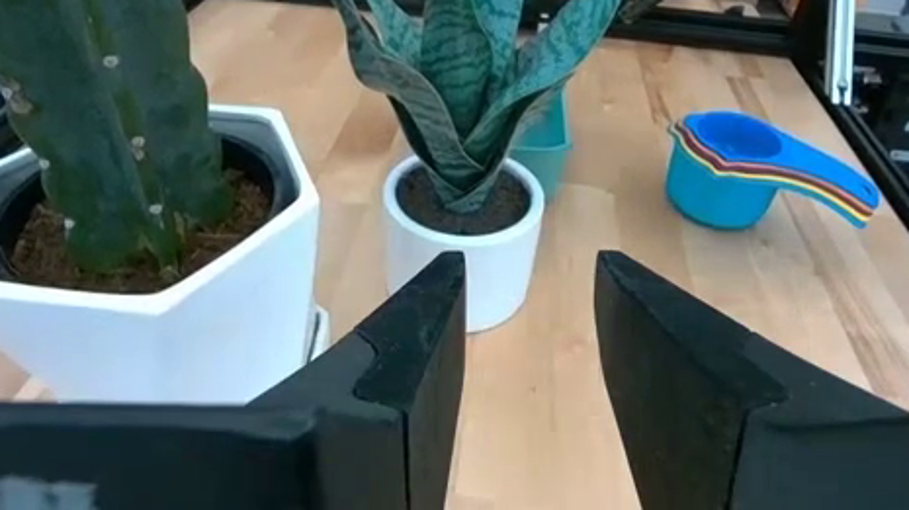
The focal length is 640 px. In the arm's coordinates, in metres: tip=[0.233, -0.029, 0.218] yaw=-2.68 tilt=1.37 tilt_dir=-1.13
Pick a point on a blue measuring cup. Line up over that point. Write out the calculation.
Blue measuring cup: at (739, 159)
Going straight down, the gripper lands: below the picture
Gap right in the picture ≈ 0.197 m
Gap up in the picture ≈ 0.301 m
Picture right, in the arm's axes = (cos(yaw), sin(yaw)) = (cos(-2.68), sin(-2.68)) = (-0.895, -0.445)
Picture up, in the arm's axes = (-sin(yaw), cos(yaw)) = (0.445, -0.895)
Move = gap right × picture right + gap up × picture up = 0.197 × (-0.895, -0.445) + 0.301 × (0.445, -0.895) = (-0.042, -0.357) m
Target = tip + move = (0.233, -0.029) + (-0.042, -0.357) = (0.191, -0.386) m
Length of the move = √((-0.042)² + (-0.357)²) = 0.359 m
Lined up already (within 0.02 m)? 0.359 ≥ 0.02, so no
